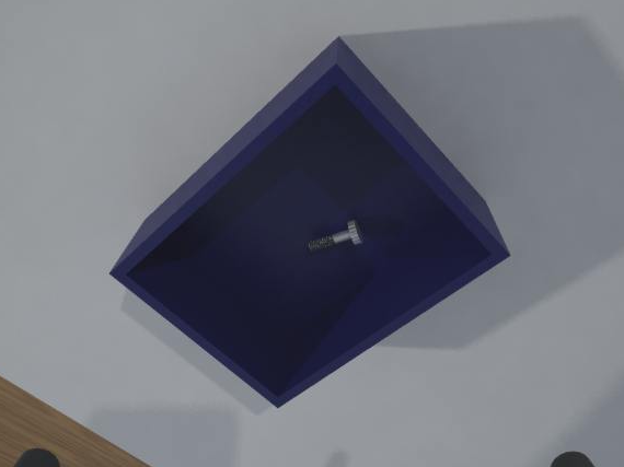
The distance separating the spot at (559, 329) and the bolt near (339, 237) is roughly 4 inches.
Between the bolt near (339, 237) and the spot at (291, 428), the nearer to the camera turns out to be the bolt near (339, 237).
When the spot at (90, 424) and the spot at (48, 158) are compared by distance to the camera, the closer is the spot at (48, 158).
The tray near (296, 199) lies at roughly 9 inches from the camera.
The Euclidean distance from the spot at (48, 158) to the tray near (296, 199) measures 4 inches.
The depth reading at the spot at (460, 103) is 8 inches.
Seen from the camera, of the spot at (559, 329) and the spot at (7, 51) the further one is the spot at (559, 329).
